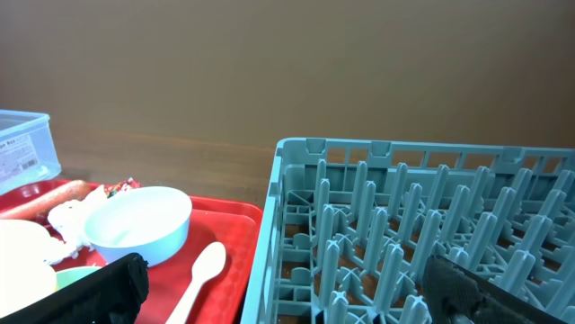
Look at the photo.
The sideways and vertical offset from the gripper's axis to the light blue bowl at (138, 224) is 195 mm left and 164 mm down.
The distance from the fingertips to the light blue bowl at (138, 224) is 351 mm.
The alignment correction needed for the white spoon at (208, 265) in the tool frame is 85 mm left and 167 mm down.
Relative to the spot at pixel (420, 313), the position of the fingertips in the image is higher.
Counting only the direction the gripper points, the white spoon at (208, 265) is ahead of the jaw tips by 173 mm.
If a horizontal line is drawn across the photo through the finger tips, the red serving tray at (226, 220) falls above it.
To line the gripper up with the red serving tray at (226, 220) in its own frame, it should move 83 mm left and 175 mm down.
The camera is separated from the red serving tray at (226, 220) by 411 mm.
